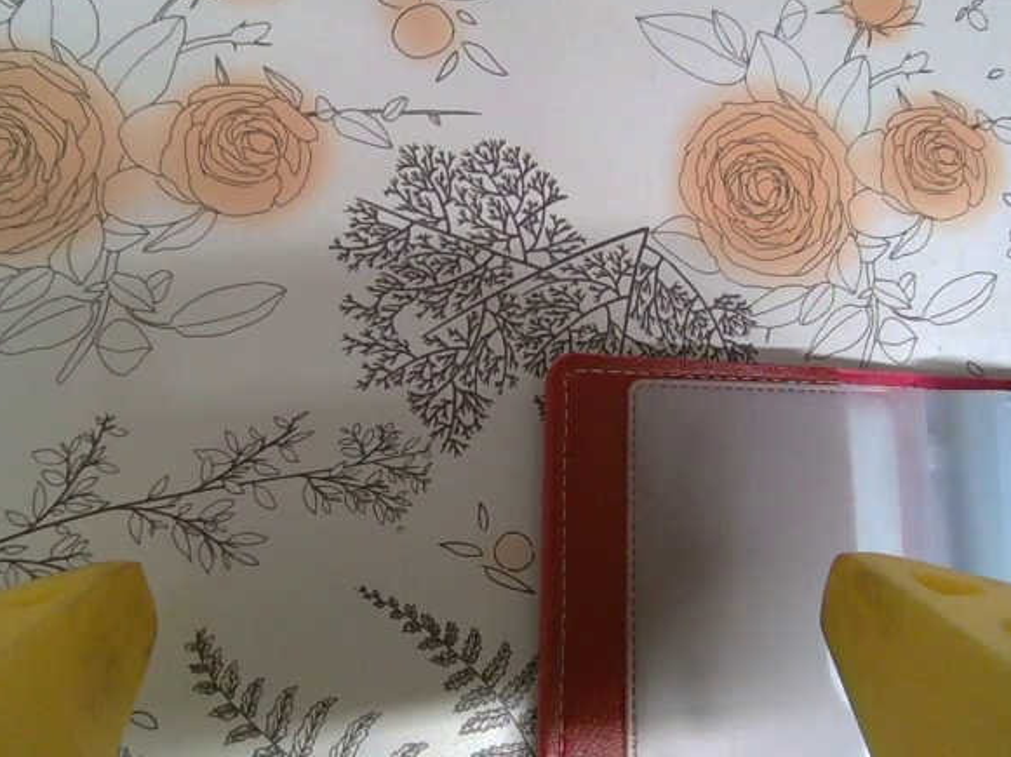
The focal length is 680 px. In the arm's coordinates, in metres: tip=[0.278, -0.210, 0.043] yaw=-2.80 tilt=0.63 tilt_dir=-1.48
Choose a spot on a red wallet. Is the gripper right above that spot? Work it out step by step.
Red wallet: at (863, 435)
Where the gripper would land: (456, 556)
Offset right in the image ~ 0.081 m
Offset up in the image ~ 0.021 m
Image right, in the arm's axes = (cos(yaw), sin(yaw)) = (cos(-2.80), sin(-2.80)) = (-0.942, -0.335)
Image up, in the arm's axes = (-sin(yaw), cos(yaw)) = (0.335, -0.942)
Move = offset right * image right + offset up * image up = 0.081 * (-0.942, -0.335) + 0.021 * (0.335, -0.942) = (-0.069, -0.047) m
Goal = tip + move = (0.278, -0.210) + (-0.069, -0.047) = (0.209, -0.257) m
Length of the move = sqrt((-0.069)**2 + (-0.047)**2) = 0.083 m
Lined up (within 0.02 m)? 0.083 >= 0.02, so no
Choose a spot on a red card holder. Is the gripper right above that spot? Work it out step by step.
Red card holder: at (585, 529)
Where the gripper would land: (456, 556)
Offset right in the image ~ 0.023 m
Offset up in the image ~ 0.005 m
Image right, in the arm's axes = (cos(yaw), sin(yaw)) = (cos(-2.80), sin(-2.80)) = (-0.942, -0.335)
Image up, in the arm's axes = (-sin(yaw), cos(yaw)) = (0.335, -0.942)
Move = offset right * image right + offset up * image up = 0.023 * (-0.942, -0.335) + 0.005 * (0.335, -0.942) = (-0.020, -0.012) m
Goal = tip + move = (0.278, -0.210) + (-0.020, -0.012) = (0.258, -0.222) m
Length of the move = sqrt((-0.020)**2 + (-0.012)**2) = 0.023 m
Lined up (within 0.02 m)? 0.023 >= 0.02, so no
